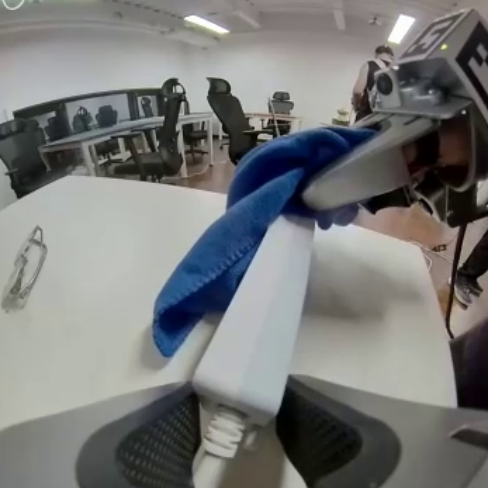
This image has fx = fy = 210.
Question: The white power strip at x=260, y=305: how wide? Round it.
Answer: 0.03 m

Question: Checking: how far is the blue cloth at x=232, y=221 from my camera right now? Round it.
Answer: 0.13 m

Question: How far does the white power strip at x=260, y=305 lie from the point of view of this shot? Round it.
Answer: 0.10 m

